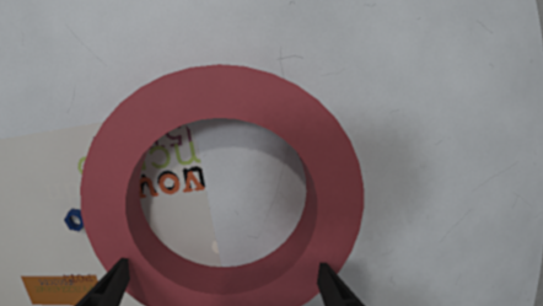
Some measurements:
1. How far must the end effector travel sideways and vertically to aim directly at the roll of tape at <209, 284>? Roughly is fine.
6 millimeters to the left; 11 millimeters down
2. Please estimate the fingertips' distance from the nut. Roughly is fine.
78 millimeters
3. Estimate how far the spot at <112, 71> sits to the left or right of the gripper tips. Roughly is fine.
49 millimeters to the left
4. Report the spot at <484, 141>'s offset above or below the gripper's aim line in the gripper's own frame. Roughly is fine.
47 millimeters up
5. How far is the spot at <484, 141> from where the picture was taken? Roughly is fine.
164 millimeters
